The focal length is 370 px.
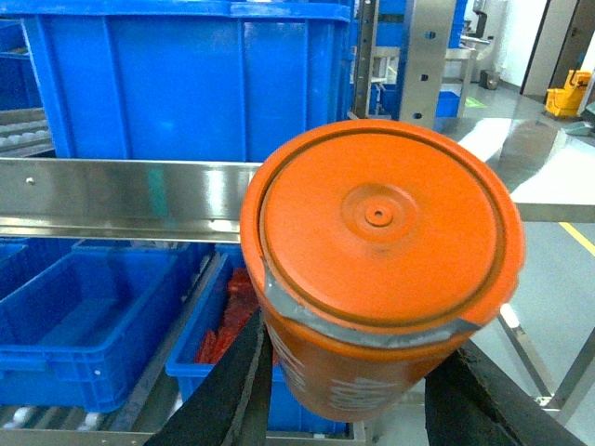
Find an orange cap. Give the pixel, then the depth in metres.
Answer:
(381, 265), 0.061 metres

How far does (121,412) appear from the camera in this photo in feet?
2.460

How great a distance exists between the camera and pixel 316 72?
35.1 cm

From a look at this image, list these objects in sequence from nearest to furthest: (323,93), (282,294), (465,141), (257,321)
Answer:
(282,294) → (257,321) → (323,93) → (465,141)

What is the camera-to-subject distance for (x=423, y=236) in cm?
6.2

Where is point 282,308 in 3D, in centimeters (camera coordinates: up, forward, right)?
(-1.2, 6.0, -0.4)

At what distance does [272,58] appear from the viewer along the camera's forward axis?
1.174 ft

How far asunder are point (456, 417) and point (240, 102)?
35.8 centimetres

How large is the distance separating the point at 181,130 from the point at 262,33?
131 millimetres

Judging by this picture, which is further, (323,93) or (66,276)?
(66,276)

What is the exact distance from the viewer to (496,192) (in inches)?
2.53

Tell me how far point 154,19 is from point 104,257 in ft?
2.936

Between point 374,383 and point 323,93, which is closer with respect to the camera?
point 374,383

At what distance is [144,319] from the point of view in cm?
83.6

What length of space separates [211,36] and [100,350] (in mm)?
597

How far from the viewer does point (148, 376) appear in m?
0.819

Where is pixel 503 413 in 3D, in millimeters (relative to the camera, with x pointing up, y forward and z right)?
(-32, 65, 35)

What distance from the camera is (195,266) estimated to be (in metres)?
1.185
